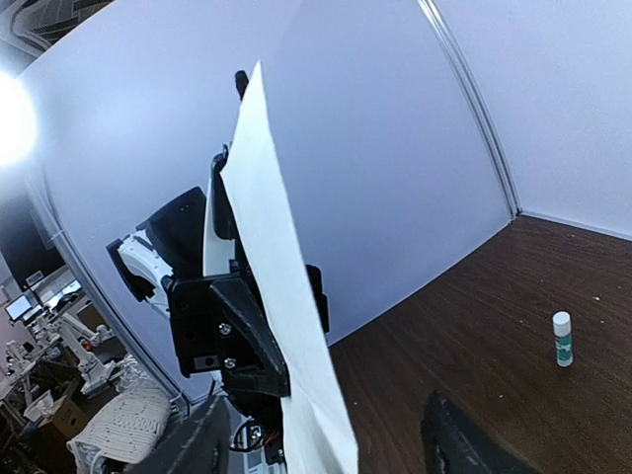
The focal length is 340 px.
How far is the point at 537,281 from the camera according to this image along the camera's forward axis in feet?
1.78

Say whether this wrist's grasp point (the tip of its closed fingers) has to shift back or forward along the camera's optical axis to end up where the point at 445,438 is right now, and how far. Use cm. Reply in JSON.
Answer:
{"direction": "back", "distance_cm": 2.0}

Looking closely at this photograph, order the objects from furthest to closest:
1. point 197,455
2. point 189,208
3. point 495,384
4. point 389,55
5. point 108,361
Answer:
point 108,361 → point 389,55 → point 495,384 → point 189,208 → point 197,455

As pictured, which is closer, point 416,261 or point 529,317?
point 529,317

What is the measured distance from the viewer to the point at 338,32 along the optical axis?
2.133 feet

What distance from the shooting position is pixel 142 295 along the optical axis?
0.49m

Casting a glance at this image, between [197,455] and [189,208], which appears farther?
[189,208]

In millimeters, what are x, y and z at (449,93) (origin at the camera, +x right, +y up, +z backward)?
(321, 352, -741)

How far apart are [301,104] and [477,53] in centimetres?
44.0

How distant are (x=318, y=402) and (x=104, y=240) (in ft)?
2.29

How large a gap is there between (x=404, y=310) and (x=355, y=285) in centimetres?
13.1

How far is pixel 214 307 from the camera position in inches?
6.96

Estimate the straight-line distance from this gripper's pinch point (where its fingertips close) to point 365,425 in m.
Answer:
0.46

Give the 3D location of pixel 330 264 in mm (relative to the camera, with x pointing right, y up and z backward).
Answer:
(21, -65, -743)

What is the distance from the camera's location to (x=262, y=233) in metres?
0.11

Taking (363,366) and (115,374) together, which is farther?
(115,374)

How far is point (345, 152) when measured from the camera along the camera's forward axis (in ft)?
2.31

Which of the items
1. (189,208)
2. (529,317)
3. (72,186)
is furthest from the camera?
(72,186)

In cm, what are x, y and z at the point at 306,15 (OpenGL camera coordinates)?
(-3.1, 48.1, -62.6)

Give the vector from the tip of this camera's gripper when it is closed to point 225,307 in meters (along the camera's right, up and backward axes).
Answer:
(-0.050, 0.017, -0.072)

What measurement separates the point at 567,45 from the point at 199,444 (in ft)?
2.34

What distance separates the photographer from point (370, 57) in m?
0.68

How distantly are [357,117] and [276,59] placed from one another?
0.22 metres

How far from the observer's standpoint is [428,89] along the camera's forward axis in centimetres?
72.5

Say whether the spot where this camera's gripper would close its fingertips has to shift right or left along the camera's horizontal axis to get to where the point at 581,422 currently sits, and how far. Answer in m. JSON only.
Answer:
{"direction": "right", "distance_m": 0.317}

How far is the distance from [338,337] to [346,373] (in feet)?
0.56

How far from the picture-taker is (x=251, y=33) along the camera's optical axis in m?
0.61
